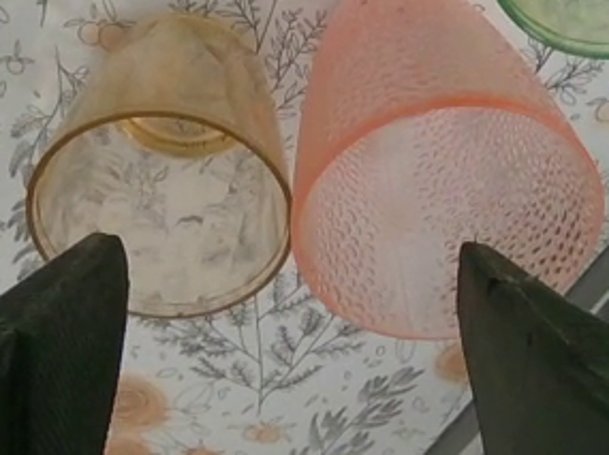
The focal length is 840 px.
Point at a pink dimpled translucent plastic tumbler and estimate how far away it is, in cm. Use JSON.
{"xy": [441, 148], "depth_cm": 19.5}
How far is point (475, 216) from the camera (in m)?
0.208
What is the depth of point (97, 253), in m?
0.134
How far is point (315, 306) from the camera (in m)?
0.359
